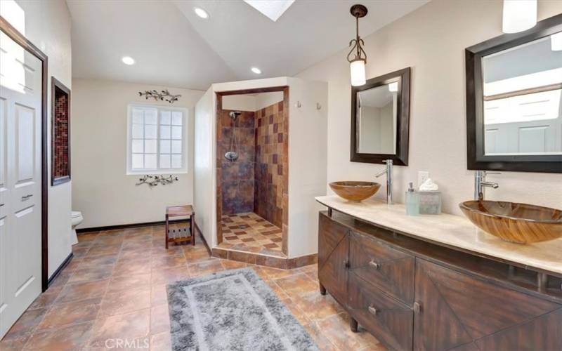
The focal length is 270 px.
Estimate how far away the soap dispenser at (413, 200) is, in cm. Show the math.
Opposite edges: (412, 182), (411, 215)
True size ≈ 21.6 cm
Apparent size = √((412 − 411)² + (215 − 182)²) = 33 px
Depth = focal length × true size ÷ apparent size = 270 × 21.6 ÷ 33 = 176.7 cm
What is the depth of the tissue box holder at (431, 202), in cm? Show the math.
Opposite edges: (430, 190), (430, 214)
True size ≈ 15.5 cm
Apparent size = 214 − 190 = 24 px
Depth = focal length × true size ÷ apparent size = 270 × 15.5 ÷ 24 = 174.4 cm
